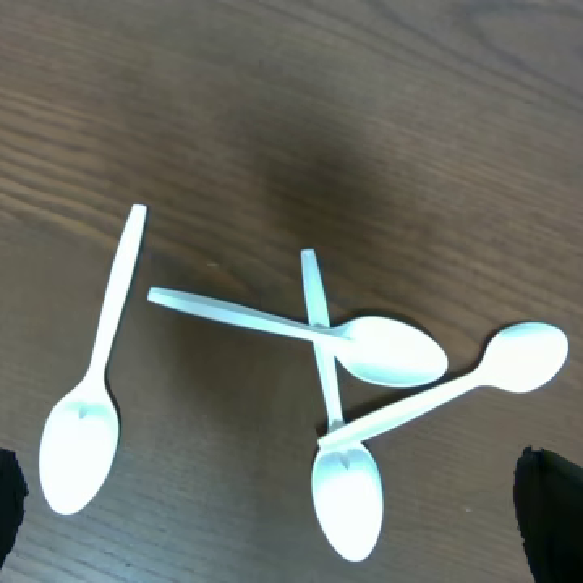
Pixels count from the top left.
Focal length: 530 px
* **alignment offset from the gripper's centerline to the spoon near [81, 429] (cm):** left 9.1, down 10.6
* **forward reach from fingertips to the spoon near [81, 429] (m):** 0.136
